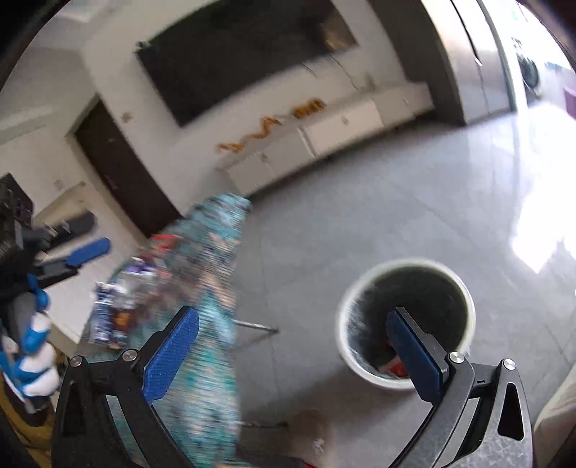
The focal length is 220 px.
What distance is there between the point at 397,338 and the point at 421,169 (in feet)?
4.141

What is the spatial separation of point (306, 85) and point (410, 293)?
5.507ft

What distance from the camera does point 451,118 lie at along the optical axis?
1.227 metres

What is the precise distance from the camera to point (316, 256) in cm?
94.4

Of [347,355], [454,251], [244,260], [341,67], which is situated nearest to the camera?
[347,355]

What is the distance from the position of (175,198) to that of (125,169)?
109.9 centimetres

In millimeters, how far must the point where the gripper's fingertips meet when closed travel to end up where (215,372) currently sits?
139

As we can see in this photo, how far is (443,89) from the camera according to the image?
1092 millimetres

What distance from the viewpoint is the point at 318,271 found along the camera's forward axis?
0.872 metres

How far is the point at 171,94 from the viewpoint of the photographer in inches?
47.19

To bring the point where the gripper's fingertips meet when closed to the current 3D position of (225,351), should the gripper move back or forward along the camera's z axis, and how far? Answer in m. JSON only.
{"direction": "forward", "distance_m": 0.089}

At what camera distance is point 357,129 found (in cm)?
141.3

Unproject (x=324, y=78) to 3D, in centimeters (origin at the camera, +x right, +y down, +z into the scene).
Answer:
(25.7, -133.2, 139.1)

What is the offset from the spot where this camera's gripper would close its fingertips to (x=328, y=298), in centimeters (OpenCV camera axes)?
(12.4, 15.1, 62.5)

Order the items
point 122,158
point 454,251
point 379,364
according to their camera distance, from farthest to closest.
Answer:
point 122,158
point 454,251
point 379,364

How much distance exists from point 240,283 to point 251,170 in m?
0.822

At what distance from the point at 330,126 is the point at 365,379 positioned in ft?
4.986

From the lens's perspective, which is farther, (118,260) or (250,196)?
(118,260)

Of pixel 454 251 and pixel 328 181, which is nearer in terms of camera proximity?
pixel 454 251

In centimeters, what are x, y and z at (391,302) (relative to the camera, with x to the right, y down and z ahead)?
(21.7, 12.7, 44.4)

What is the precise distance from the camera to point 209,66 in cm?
115.4

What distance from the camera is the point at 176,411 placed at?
149 mm

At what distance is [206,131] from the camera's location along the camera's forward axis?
4.833 ft

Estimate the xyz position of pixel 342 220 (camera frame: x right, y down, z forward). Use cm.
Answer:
(23.7, -11.7, 104.2)

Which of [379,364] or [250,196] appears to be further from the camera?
[250,196]

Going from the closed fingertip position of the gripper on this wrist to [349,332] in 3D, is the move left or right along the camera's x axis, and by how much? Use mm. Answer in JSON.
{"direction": "right", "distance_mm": 101}

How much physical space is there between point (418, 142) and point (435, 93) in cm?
56.2
